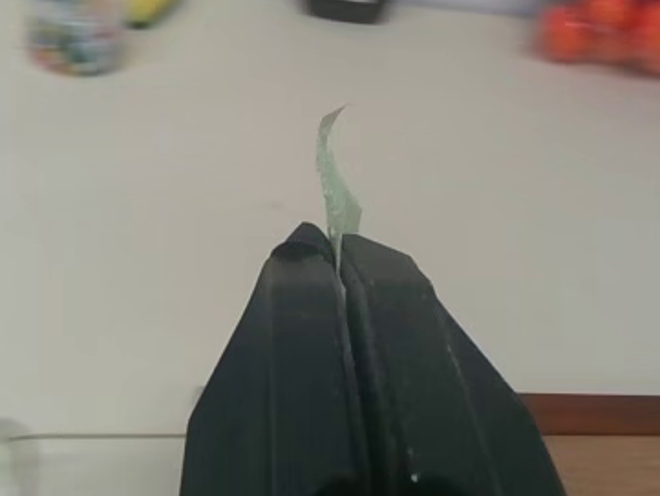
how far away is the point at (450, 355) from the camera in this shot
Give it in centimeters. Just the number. 7
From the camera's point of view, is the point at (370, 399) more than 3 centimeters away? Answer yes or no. yes
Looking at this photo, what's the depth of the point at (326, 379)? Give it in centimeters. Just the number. 7
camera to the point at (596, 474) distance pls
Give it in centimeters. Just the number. 29
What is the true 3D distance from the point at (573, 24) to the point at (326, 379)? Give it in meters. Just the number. 0.57
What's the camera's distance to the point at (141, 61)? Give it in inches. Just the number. 18
